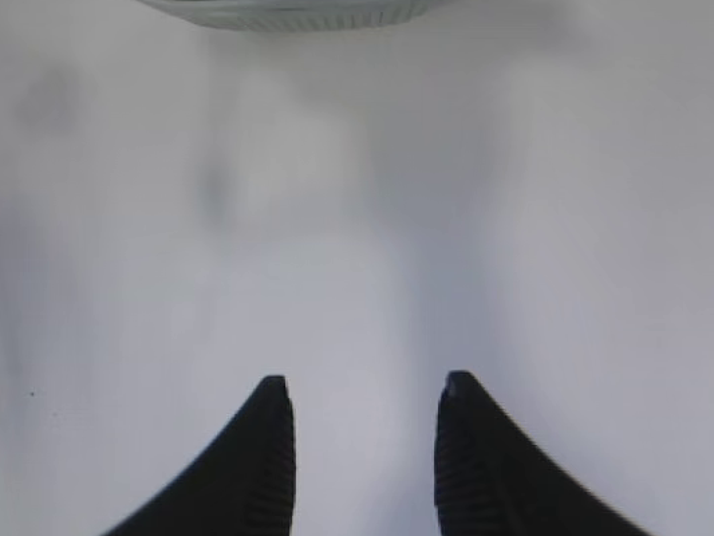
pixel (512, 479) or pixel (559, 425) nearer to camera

Pixel (512, 479)

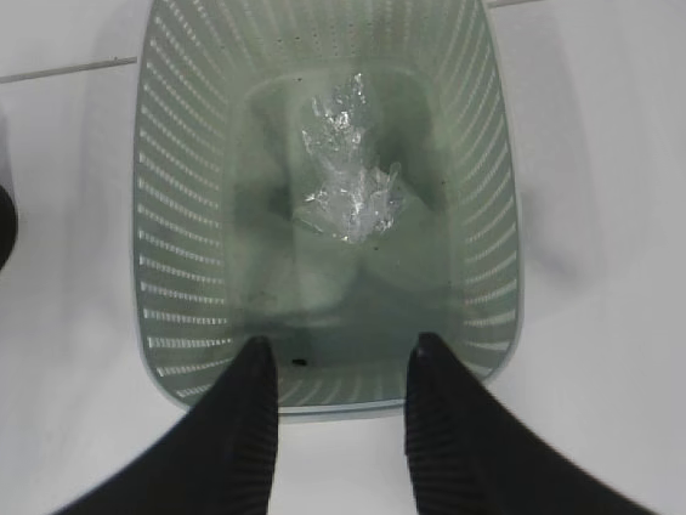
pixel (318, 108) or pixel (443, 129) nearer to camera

Pixel (318, 108)

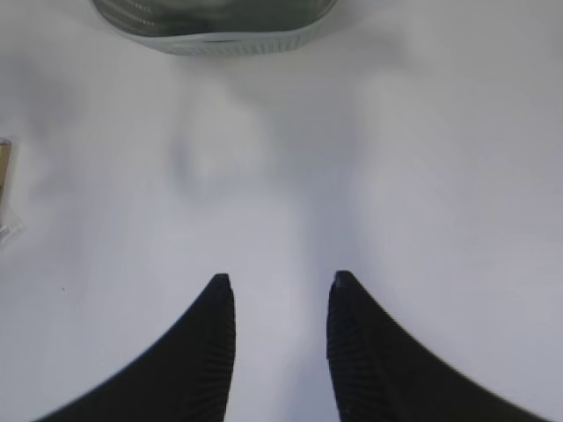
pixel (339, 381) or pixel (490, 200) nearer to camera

Pixel (339, 381)

